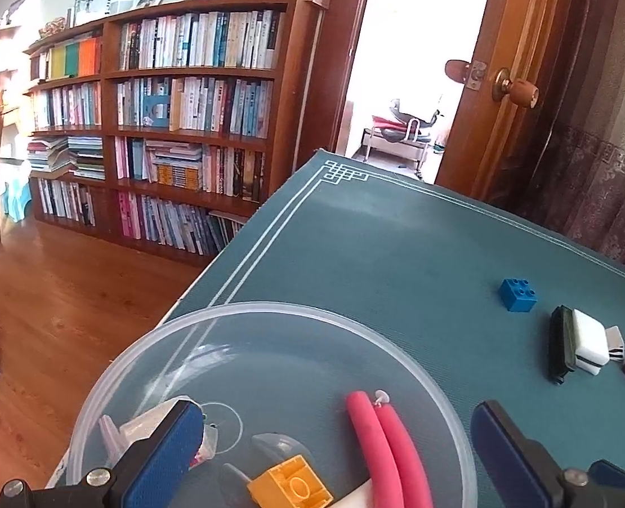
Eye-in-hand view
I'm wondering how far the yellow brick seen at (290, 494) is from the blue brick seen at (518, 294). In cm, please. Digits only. 29
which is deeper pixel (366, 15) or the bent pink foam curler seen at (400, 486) pixel (366, 15)
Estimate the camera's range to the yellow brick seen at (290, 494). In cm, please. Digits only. 13
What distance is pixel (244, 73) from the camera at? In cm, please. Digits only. 101
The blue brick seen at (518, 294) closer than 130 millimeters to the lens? No
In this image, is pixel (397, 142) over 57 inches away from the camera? Yes
